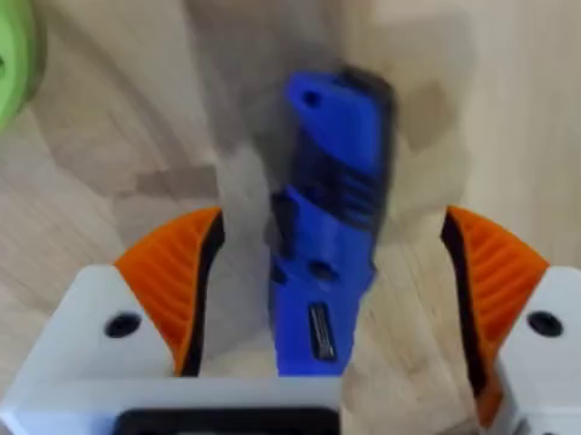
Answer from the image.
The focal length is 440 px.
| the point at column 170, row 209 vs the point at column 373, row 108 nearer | the point at column 373, row 108 |
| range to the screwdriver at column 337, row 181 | 0.180 m |
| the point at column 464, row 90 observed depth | 0.207 m |
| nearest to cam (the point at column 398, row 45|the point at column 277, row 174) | the point at column 398, row 45 |
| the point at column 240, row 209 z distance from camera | 0.225 m |
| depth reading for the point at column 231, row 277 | 0.252 m |
